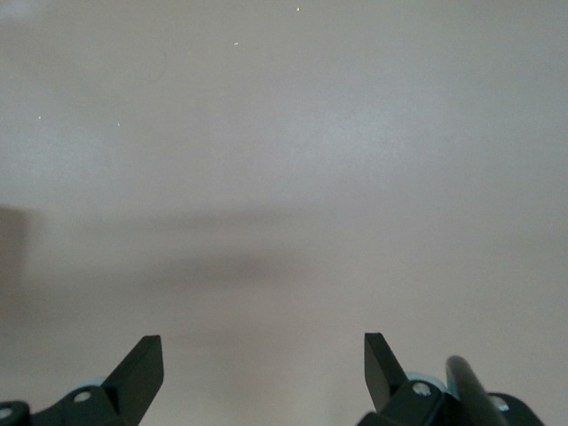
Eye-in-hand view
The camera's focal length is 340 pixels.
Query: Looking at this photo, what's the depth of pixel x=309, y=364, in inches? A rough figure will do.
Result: About 25 inches from the camera.
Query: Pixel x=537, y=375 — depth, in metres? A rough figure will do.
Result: Somewhere near 0.62 metres.
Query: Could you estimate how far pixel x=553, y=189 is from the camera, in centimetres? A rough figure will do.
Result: The depth is 58 centimetres.
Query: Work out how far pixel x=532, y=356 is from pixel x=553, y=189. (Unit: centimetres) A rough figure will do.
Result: About 30 centimetres apart.
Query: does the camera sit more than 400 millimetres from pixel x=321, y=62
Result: Yes.
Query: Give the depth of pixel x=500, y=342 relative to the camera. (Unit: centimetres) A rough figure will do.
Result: The camera is 61 centimetres from pixel x=500, y=342.
